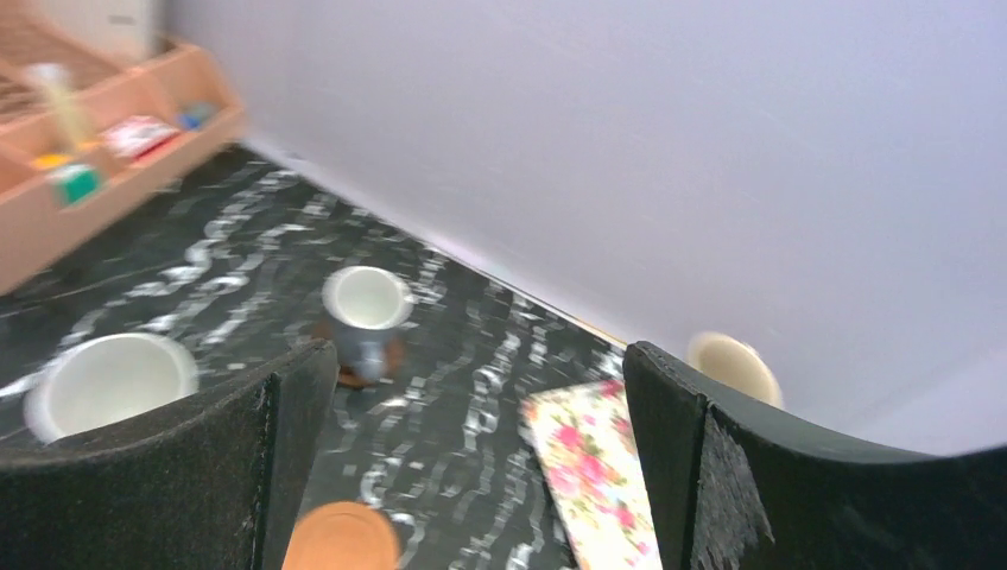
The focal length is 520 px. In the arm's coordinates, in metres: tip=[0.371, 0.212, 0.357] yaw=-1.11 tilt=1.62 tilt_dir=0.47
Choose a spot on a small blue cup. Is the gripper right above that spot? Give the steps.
Small blue cup: at (366, 306)
Spot straight below the gripper: below the picture
Error right in the picture ≈ -0.034 m
Error up in the picture ≈ 0.209 m
Picture right, in the arm's axes = (cos(yaw), sin(yaw)) = (cos(-1.11), sin(-1.11)) = (0.445, -0.896)
Picture up, in the arm's axes = (-sin(yaw), cos(yaw)) = (0.896, 0.445)
Move = error right * picture right + error up * picture up = -0.034 * (0.445, -0.896) + 0.209 * (0.896, 0.445) = (0.172, 0.123) m
Target = tip + move = (0.371, 0.212) + (0.172, 0.123) = (0.543, 0.335) m
Distance to move = sqrt(0.172^2 + 0.123^2) = 0.211 m
Lined up (within 0.02 m)? 0.211 >= 0.02, so no
